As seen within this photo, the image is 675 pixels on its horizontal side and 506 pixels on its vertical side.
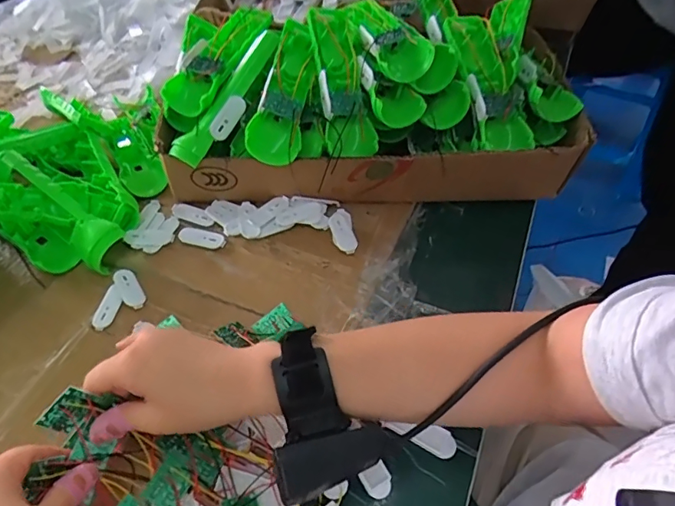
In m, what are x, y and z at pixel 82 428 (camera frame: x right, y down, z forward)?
(-0.172, 0.119, 0.326)

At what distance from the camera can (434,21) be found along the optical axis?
0.559 m

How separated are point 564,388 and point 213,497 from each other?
0.810 feet

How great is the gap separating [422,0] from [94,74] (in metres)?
0.468

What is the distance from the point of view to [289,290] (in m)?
0.460

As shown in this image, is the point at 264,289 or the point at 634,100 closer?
the point at 264,289

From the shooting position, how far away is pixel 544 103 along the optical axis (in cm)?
50.4

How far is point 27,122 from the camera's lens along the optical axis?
0.664 m

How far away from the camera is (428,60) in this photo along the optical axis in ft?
1.531

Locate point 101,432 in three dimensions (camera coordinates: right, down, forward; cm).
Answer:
(-15.7, 11.9, 32.3)

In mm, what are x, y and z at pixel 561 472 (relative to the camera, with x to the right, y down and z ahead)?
(208, 204, 469)

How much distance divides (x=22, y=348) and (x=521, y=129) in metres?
0.516

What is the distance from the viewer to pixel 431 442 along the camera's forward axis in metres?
0.382

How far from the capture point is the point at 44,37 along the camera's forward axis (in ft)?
2.585

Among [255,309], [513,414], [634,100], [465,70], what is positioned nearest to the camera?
[513,414]

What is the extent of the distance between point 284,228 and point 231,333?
128mm

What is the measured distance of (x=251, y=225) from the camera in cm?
49.9

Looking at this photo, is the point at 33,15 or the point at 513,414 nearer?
the point at 513,414

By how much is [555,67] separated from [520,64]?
43mm

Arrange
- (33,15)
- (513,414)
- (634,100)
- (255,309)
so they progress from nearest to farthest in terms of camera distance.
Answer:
(513,414), (255,309), (33,15), (634,100)

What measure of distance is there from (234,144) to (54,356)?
0.260 m

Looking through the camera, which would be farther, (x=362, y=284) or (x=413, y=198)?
(x=413, y=198)

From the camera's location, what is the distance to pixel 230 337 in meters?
0.419
